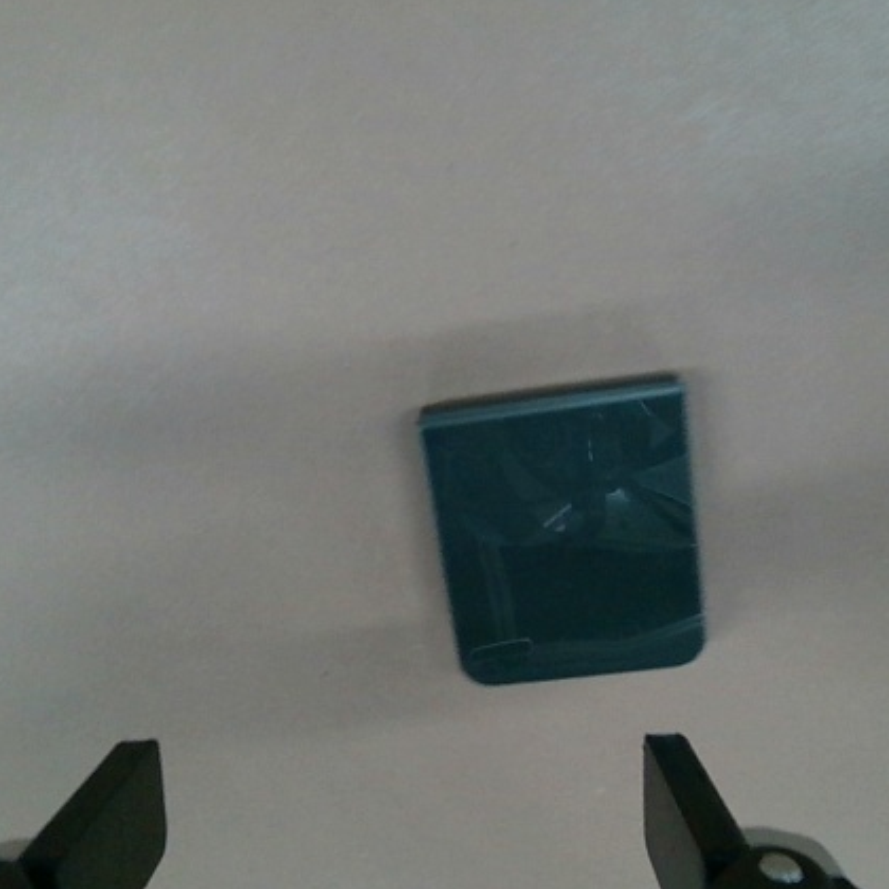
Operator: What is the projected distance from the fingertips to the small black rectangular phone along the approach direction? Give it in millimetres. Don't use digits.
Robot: Sixty-two millimetres.
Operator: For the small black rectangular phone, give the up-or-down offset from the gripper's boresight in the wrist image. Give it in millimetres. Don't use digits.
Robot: Thirty-two millimetres up.
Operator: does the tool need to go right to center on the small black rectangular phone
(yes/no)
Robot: Yes.
